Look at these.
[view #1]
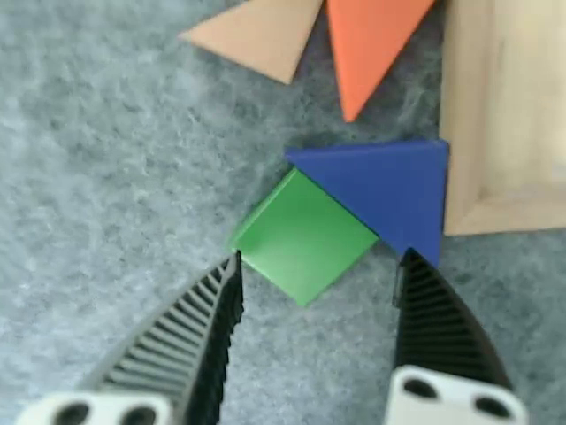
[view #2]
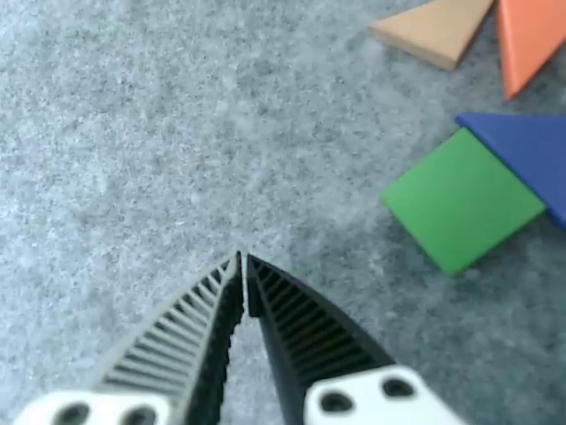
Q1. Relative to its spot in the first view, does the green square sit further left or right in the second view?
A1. Right

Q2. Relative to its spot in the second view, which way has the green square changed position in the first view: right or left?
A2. Left

